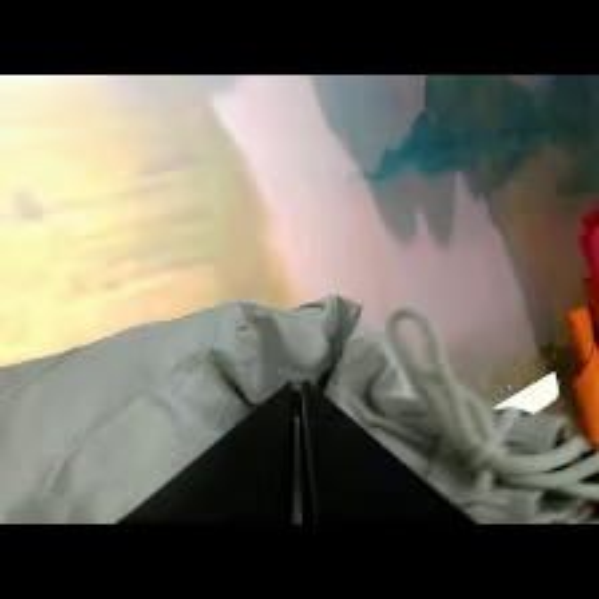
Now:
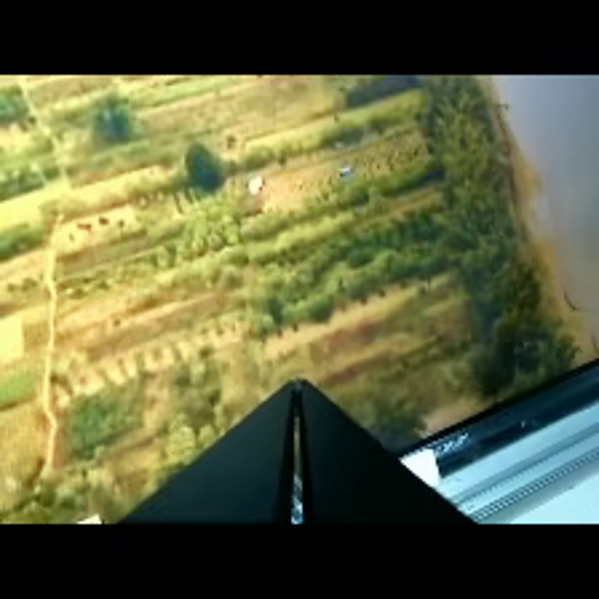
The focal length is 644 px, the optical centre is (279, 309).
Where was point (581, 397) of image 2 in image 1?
out of view
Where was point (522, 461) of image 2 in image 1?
out of view
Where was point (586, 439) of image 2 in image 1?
out of view
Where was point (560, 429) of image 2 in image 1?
out of view
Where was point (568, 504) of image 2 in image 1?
out of view
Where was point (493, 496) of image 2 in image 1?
out of view
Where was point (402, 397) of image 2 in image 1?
out of view
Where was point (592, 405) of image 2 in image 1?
out of view
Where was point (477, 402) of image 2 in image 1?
out of view
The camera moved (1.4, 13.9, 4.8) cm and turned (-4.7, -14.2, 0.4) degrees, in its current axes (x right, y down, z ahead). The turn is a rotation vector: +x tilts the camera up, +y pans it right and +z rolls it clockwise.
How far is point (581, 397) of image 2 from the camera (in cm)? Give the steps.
In image 1: out of view, so can't triangulate
Depth: about 43.7 cm
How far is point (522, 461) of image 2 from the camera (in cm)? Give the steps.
In image 1: out of view, so can't triangulate
Depth: about 42.6 cm
